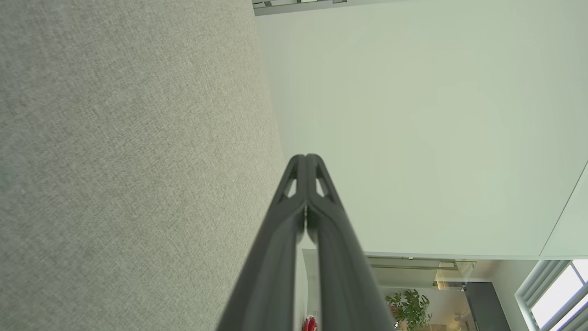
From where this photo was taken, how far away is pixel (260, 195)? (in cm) 34.4 cm
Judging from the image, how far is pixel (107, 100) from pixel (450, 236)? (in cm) 109.4 cm
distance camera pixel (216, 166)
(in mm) 246 mm
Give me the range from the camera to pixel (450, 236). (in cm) 96.2 cm
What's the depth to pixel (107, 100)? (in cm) 14.5 cm
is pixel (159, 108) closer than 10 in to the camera yes
